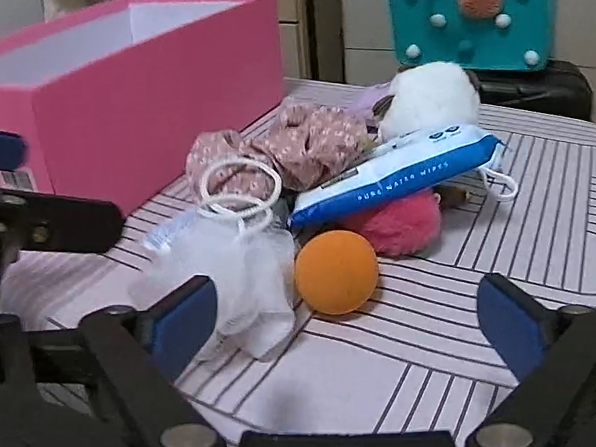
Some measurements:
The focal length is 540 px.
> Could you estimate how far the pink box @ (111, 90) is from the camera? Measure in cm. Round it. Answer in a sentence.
From the lens, the pink box @ (111, 90) is about 31 cm away.
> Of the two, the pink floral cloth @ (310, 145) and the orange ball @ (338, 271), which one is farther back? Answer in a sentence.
In this photo, of the pink floral cloth @ (310, 145) and the orange ball @ (338, 271), the more distant one is the pink floral cloth.
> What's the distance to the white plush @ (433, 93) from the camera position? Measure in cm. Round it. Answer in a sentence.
The distance from the camera to the white plush @ (433, 93) is 36 cm.
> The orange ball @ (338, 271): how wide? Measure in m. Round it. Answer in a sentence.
The orange ball @ (338, 271) is approximately 0.04 m in width.
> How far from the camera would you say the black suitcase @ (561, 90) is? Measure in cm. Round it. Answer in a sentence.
The camera sees the black suitcase @ (561, 90) at a depth of 91 cm.
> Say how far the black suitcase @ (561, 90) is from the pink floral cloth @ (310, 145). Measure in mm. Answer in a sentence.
The Euclidean distance from the black suitcase @ (561, 90) to the pink floral cloth @ (310, 145) measures 756 mm.
